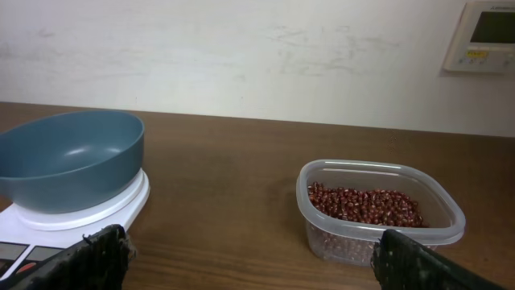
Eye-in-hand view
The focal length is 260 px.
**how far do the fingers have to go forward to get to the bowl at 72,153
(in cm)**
26.1 cm

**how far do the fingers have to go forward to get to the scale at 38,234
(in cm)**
14.3 cm

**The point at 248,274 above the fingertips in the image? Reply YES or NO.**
NO

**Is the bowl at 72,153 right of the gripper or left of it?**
left

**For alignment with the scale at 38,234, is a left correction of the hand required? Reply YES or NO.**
YES

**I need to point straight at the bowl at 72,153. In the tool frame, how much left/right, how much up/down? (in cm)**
left: 26.5 cm, then down: 9.6 cm

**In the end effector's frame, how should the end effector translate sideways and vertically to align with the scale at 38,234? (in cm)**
left: 23.9 cm, then down: 13.6 cm

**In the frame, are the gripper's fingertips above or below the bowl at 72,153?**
below

